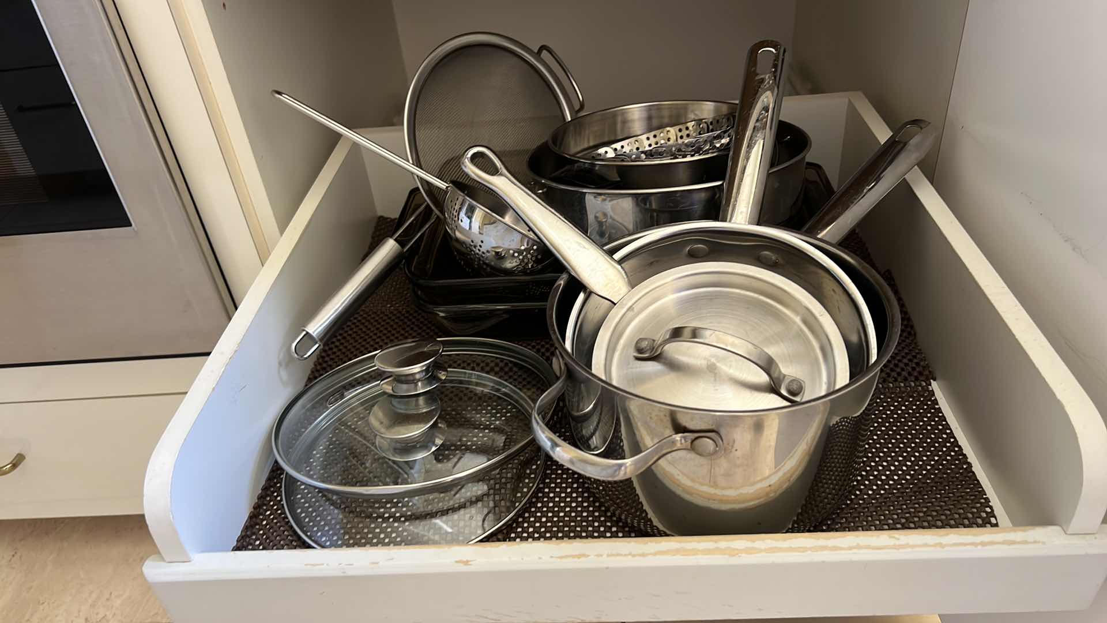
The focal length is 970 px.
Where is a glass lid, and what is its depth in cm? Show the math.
Location: (412, 418)
Opposite edges: (275, 453), (553, 381)
Size in pixels = √((553 − 275)² + (453 − 381)²) = 287 px
Physical size ≈ 21.8 cm
Depth = focal length × physical size ÷ size in pixels = 970 × 21.8 ÷ 287 = 73.7 cm
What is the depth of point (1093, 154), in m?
0.588
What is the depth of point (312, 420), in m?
0.743
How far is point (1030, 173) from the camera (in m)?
0.660
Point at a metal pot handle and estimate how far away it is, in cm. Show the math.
Location: (601, 464)
Opposite edges: (530, 428), (716, 453)
Size in pixels = √((716 − 530)² + (453 − 428)²) = 188 px
Physical size ≈ 10.8 cm
Depth = focal length × physical size ÷ size in pixels = 970 × 10.8 ÷ 188 = 55.7 cm
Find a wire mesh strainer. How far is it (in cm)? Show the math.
Location: (482, 105)
Opposite edges: (406, 143), (561, 63)
Size in pixels = √((561 − 406)² + (143 − 63)²) = 174 px
Physical size ≈ 17.7 cm
Depth = focal length × physical size ÷ size in pixels = 970 × 17.7 ÷ 174 = 98.7 cm
